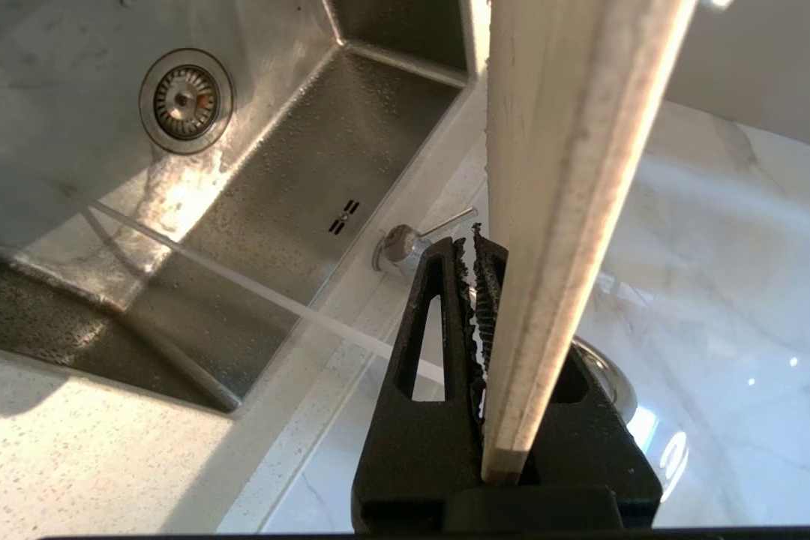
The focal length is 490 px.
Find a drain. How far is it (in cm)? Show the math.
Location: (187, 85)
Endpoints: (186, 49), (186, 153)
Apparent size = 153 - 49 = 104 px
True size: about 11.2 cm
Depth = focal length * true size / apparent size = 490 * 11.2 / 104 = 52.8 cm
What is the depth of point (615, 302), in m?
0.594
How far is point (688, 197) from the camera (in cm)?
63.9
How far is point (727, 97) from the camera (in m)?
0.659
